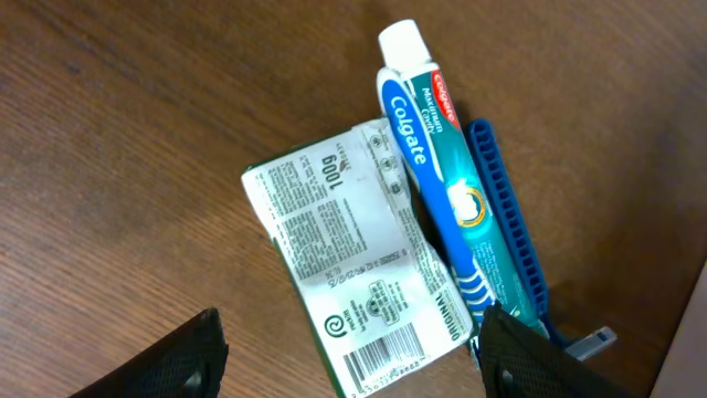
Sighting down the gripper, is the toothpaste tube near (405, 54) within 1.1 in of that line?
No.
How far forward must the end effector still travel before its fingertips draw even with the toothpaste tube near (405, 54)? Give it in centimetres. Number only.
8.1
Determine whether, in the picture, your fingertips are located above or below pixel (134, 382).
Above.
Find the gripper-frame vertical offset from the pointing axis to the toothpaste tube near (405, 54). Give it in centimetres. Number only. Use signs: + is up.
6.2
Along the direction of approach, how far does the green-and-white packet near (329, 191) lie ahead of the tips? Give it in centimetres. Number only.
3.8
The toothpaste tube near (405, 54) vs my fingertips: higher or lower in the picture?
Higher.
